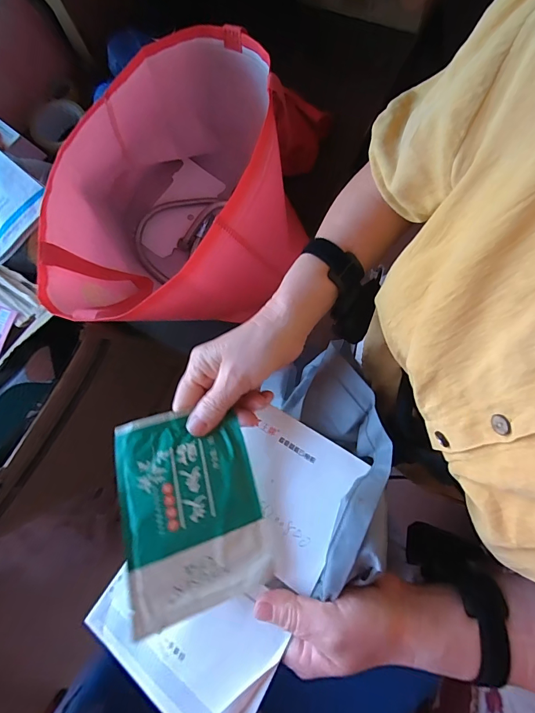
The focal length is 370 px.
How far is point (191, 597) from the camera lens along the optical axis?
1.017 feet

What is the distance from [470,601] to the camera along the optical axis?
312 mm

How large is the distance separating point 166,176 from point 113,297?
0.919ft

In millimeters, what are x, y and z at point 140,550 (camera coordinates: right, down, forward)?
(-86, 132, 313)

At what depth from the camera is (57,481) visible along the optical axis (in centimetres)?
76.5

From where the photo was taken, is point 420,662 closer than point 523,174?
No

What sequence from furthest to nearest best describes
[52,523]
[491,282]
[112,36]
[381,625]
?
[52,523]
[112,36]
[381,625]
[491,282]

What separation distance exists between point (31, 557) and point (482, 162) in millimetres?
1412

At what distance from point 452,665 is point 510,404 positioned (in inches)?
7.95

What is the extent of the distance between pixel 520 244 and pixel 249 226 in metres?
0.307

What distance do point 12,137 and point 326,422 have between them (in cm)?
66.2

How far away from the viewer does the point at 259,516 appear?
32.3 cm

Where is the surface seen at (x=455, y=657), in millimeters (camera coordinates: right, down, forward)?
(137, 207, 292)

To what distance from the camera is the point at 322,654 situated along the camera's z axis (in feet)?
0.963

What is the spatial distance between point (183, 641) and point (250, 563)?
0.073 m

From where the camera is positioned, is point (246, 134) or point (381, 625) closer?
point (381, 625)

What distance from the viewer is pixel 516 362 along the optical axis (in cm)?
19.9

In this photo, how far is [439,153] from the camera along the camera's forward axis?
214 millimetres

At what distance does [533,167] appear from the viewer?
0.496 ft

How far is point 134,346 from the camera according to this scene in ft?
2.623

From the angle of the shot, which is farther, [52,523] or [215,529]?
[52,523]

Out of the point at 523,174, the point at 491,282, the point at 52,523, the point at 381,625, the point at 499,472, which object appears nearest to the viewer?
the point at 523,174

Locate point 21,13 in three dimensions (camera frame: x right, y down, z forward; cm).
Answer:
(-42.1, -59.2, 59.2)
